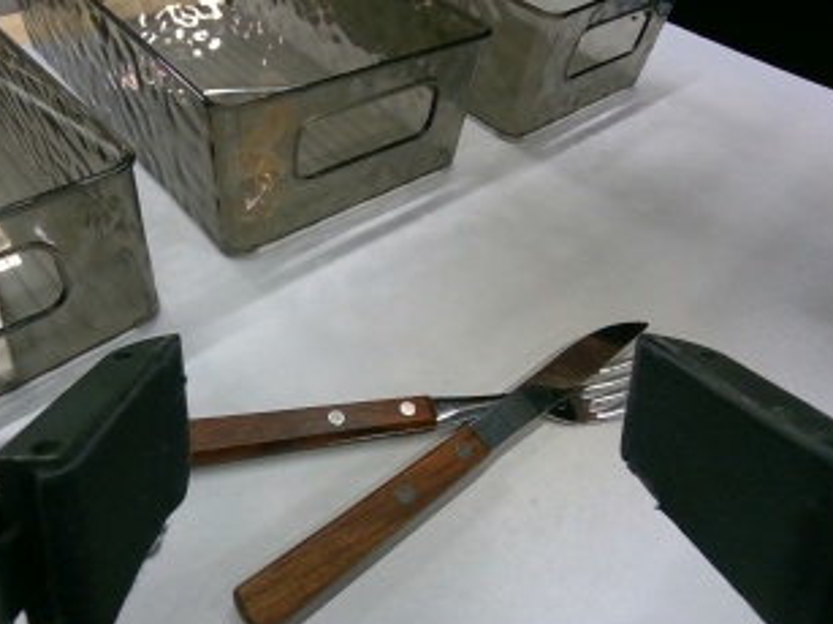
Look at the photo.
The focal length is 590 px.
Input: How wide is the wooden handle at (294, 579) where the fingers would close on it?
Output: 1.4 centimetres
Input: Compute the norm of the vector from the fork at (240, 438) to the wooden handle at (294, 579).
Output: 5.1 centimetres
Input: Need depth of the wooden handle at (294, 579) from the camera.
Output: 17.4 centimetres
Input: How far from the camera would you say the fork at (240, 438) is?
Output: 20.3 centimetres
